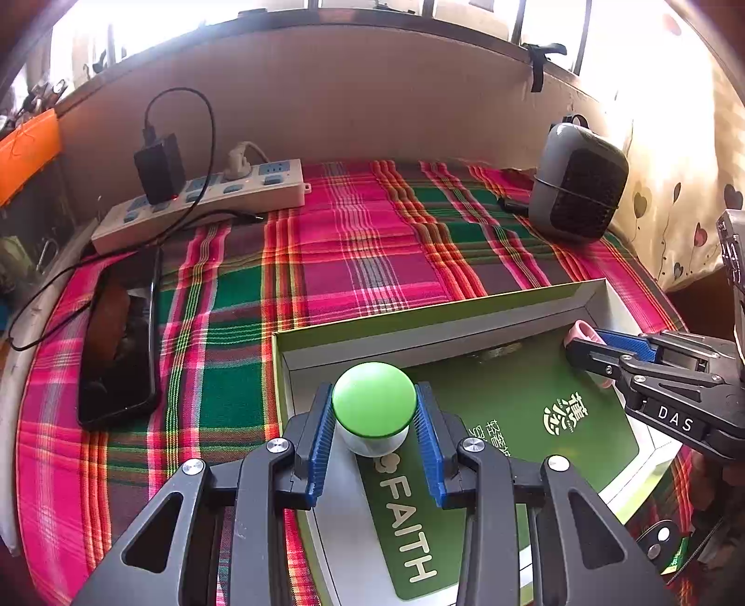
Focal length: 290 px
[request] Suppose someone mistakenly exchanged the positions of the power strip and the green-capped white jar. Would the green-capped white jar end up on the right or left of the power strip from this camera's view?
A. right
B. left
[reply] B.
[request] If the green-capped white jar drifted to the right in the image and the black charger didn't move, would the two get closer horizontally?
A. no
B. yes
[reply] A.
[request] Does `assert z(the power strip) <= z(the green-capped white jar)` pass, with z the distance along the camera's optical axis?
A. no
B. yes
[reply] A.
[request] Pulled directly away from the camera, would the green-capped white jar lead the way ahead of the black charger?
A. no
B. yes
[reply] A.
